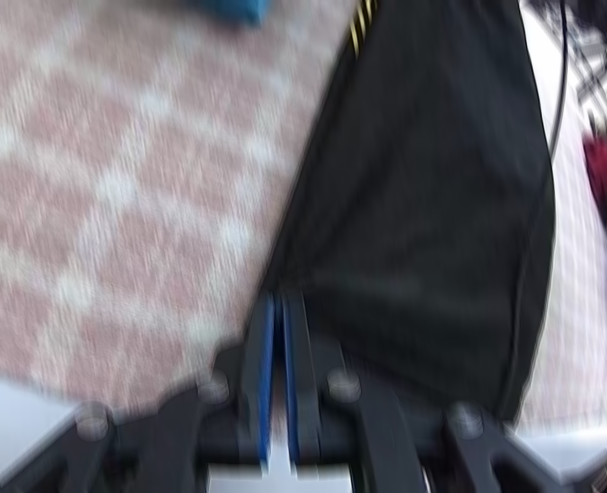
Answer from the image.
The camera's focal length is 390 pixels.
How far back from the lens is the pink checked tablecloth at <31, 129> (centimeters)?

11.9 centimeters

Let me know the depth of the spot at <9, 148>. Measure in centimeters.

11.3 centimeters

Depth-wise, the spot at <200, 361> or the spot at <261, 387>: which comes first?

The spot at <261, 387>

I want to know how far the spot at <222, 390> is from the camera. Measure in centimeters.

7.4 centimeters

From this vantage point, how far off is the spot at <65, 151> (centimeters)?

12.8 centimeters

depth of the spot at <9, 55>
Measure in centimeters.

11.4 centimeters

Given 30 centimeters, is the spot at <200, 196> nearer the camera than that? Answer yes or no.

Yes

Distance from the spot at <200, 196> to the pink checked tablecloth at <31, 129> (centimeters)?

7.6 centimeters

